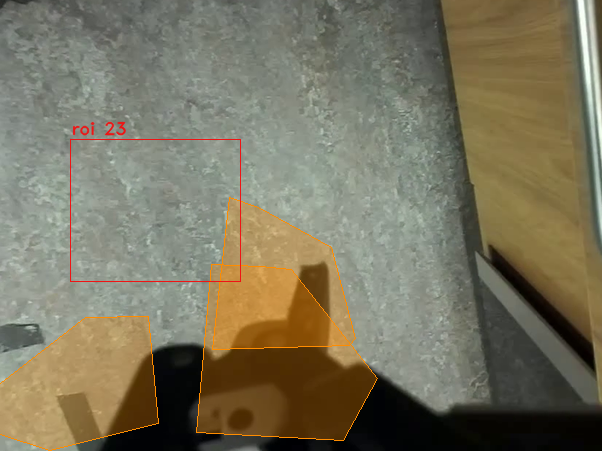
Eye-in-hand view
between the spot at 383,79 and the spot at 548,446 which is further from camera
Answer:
spot at 383,79
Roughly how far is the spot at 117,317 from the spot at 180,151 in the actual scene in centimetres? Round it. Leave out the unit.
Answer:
32
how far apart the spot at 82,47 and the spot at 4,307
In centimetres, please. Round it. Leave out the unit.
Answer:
47
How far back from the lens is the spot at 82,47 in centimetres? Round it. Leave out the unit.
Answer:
86
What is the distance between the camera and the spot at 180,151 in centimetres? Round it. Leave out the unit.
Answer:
91
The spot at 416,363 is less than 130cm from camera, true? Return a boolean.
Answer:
True
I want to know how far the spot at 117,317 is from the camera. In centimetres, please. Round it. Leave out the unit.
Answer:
100
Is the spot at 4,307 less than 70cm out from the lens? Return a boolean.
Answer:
False
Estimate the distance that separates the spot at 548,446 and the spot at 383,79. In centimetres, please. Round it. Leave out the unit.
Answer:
84
